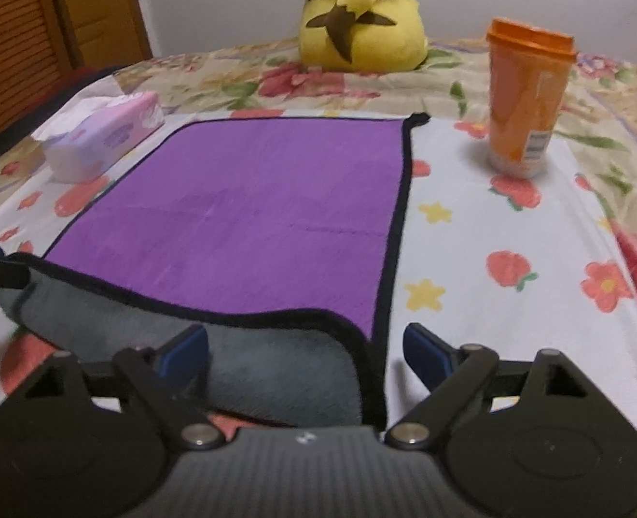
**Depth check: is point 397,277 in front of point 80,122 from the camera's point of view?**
Yes

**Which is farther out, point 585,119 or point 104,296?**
Point 585,119

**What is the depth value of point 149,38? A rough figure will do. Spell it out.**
One thousand five hundred thirty-six millimetres

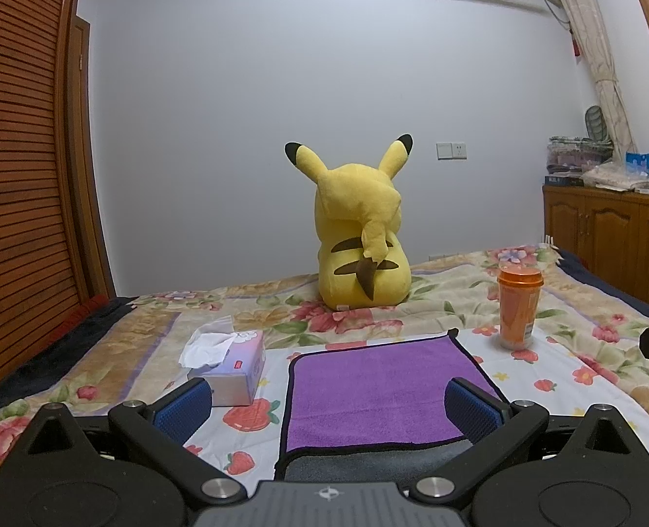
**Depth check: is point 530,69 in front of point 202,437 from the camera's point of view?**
No

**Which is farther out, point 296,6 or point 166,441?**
Point 296,6

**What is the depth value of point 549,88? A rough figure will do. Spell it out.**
One thousand six hundred ninety-seven millimetres

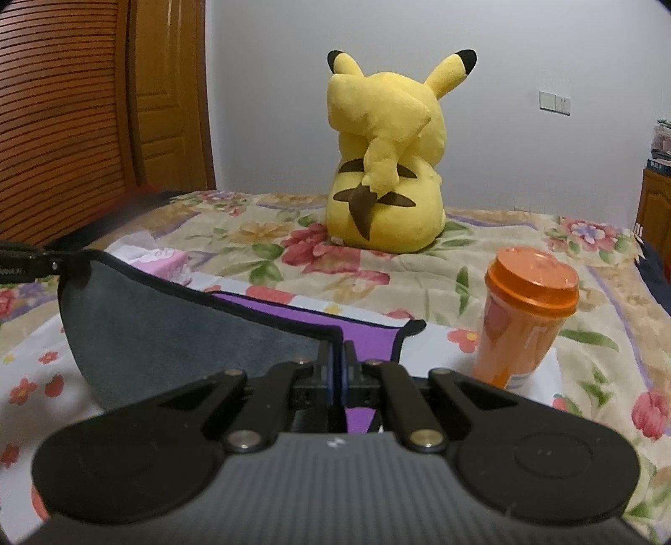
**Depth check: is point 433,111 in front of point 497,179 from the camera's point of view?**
Yes

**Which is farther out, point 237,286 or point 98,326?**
Point 237,286

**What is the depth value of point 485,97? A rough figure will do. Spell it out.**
One thousand one hundred fifty-eight millimetres

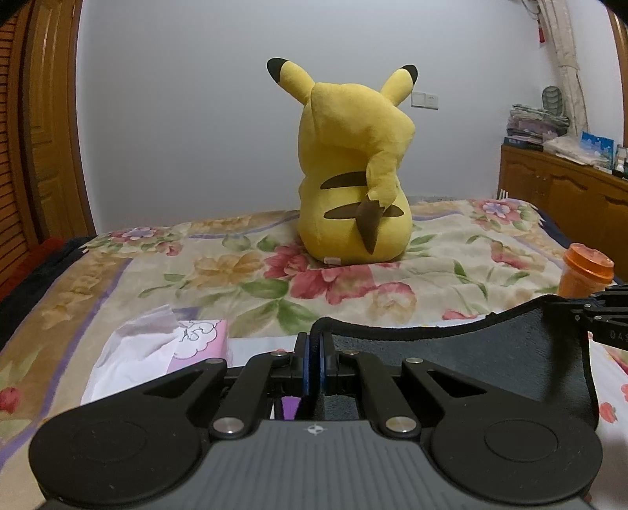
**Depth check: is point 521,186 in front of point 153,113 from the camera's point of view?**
No

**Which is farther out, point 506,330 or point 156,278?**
Point 156,278

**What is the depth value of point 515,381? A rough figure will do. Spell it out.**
One hundred seventy-eight millimetres

